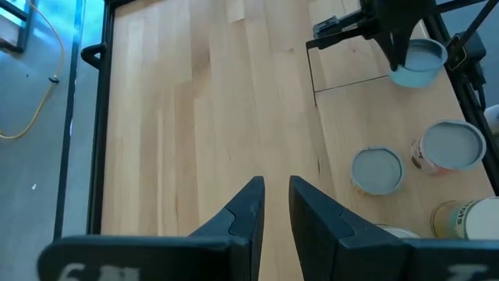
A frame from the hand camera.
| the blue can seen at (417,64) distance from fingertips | 0.345 m |
